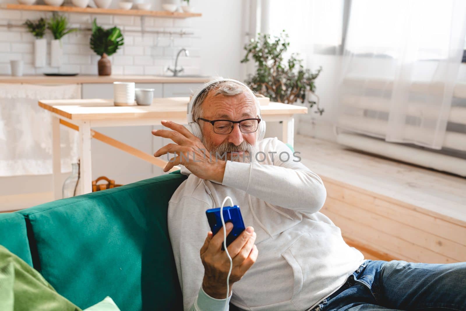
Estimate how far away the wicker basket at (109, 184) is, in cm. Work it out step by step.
Edges: (92, 191), (122, 185)
Real size ≈ 19.4 cm
Size in the image = √((122 − 92)² + (191 − 185)²) = 31 px
Focal length ≈ 490 px
Distance = focal length × real size ÷ size in the image = 490 × 19.4 ÷ 31 = 306.6 cm
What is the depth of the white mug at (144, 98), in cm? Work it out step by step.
Edges: (135, 96), (153, 96)
Real size ≈ 10.6 cm
Size in the image = 153 − 135 = 18 px
Distance = focal length × real size ÷ size in the image = 490 × 10.6 ÷ 18 = 288.6 cm
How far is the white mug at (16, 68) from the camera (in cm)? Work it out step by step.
Edges: (16, 59), (16, 76)
Real size ≈ 14.9 cm
Size in the image = 76 − 59 = 17 px
Distance = focal length × real size ÷ size in the image = 490 × 14.9 ÷ 17 = 429.5 cm
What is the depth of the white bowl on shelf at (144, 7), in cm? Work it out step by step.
Edges: (136, 6), (151, 6)
Real size ≈ 14.4 cm
Size in the image = 151 − 136 = 15 px
Distance = focal length × real size ÷ size in the image = 490 × 14.4 ÷ 15 = 470.4 cm
